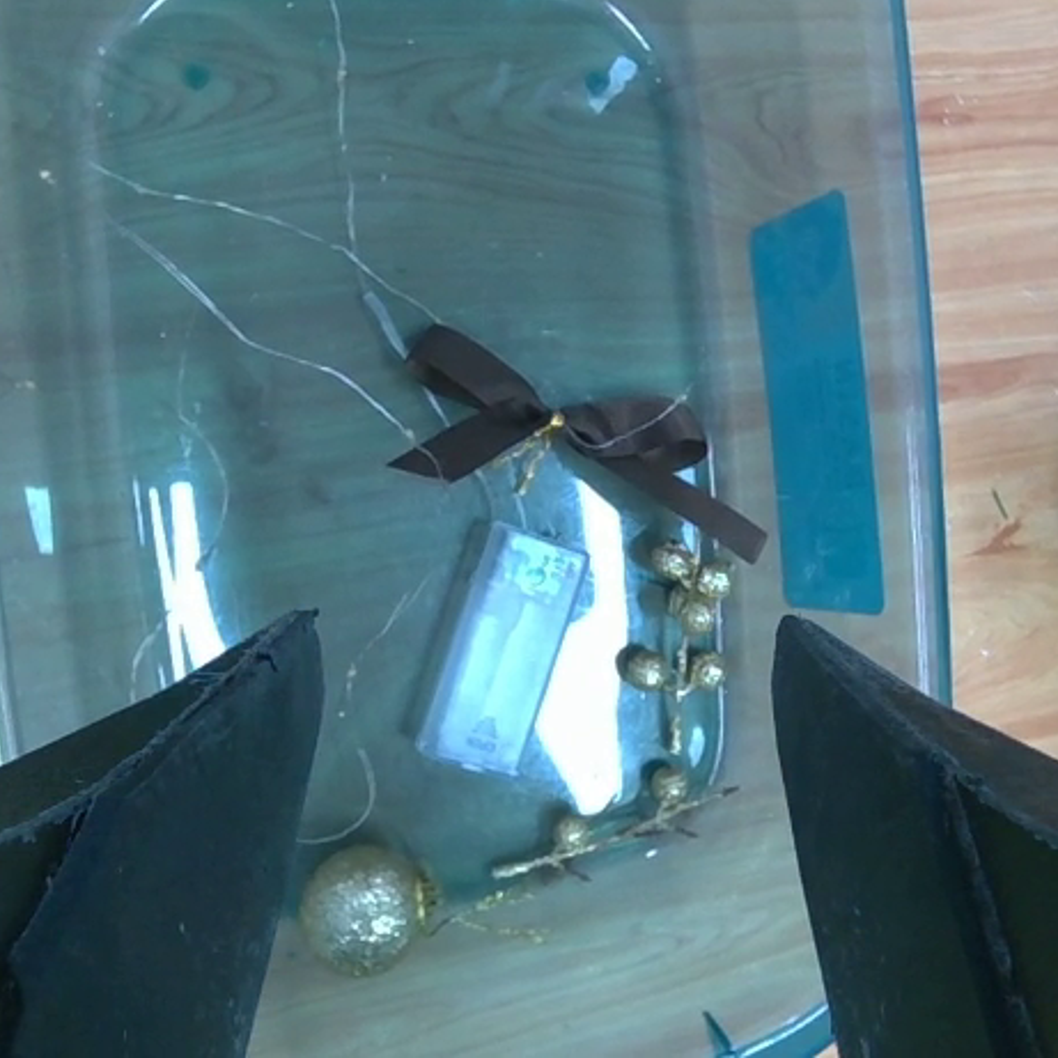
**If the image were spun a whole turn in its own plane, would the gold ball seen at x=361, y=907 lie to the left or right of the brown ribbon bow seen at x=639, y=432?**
left

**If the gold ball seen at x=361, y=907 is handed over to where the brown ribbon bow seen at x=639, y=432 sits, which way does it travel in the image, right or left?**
right

